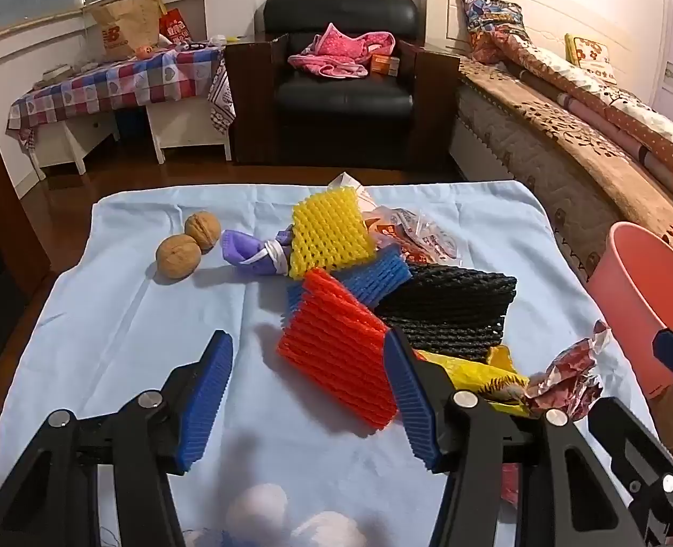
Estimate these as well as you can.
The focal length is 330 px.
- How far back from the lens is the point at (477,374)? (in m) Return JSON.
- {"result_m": 0.176}
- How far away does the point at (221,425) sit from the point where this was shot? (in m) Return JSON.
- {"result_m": 0.177}
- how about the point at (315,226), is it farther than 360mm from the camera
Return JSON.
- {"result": false}
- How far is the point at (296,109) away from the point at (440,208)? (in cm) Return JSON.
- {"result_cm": 100.5}
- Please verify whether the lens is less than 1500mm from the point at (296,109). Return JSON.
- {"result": true}
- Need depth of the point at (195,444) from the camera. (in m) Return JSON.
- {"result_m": 0.071}
